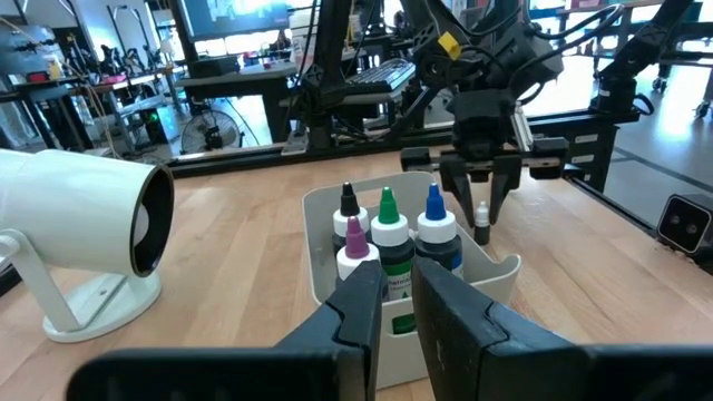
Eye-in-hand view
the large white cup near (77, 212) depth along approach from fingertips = 17.0 centimetres.
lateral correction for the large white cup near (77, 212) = Left.
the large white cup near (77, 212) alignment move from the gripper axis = Left by 23.7 centimetres and down by 4.8 centimetres.
